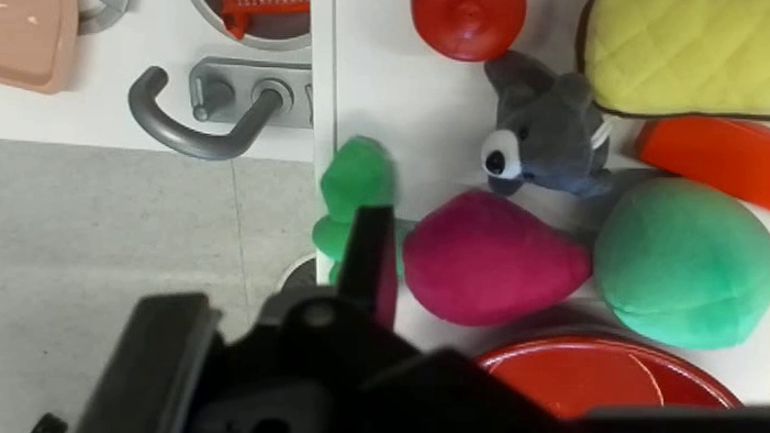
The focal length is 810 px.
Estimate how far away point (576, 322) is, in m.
0.366
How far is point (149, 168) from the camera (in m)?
1.304
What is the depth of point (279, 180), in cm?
129.3
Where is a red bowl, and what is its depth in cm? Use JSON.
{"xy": [577, 374], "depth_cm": 37.5}
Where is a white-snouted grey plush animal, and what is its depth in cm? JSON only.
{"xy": [547, 143], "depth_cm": 27.9}
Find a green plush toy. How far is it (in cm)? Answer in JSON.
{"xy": [684, 247], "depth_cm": 28.5}
